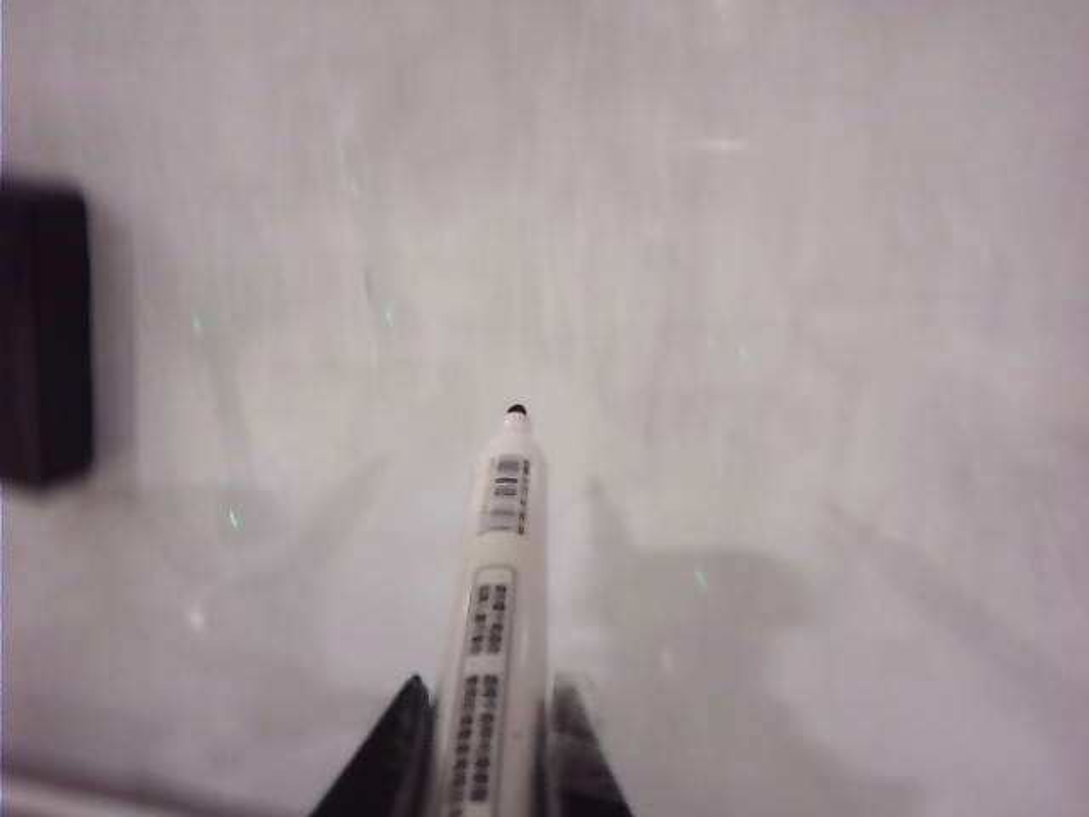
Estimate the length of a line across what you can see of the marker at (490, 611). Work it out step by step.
Physical span ≈ 1.3 cm
Endpoints: (457, 608), (545, 617)
Span in pixels = √((545 − 457)² + (617 − 608)²) = 88 px
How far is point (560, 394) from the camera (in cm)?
29.2
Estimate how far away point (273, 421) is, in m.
0.322
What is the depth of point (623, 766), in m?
0.335
